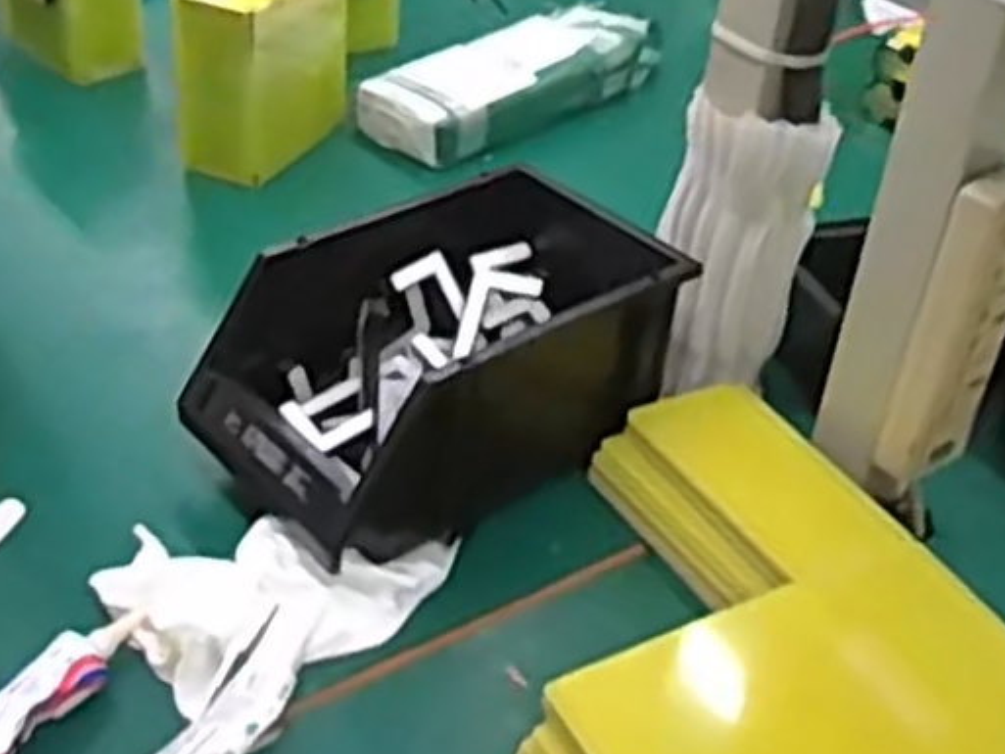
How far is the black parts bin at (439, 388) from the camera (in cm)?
77.8
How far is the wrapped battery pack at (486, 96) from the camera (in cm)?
117.0
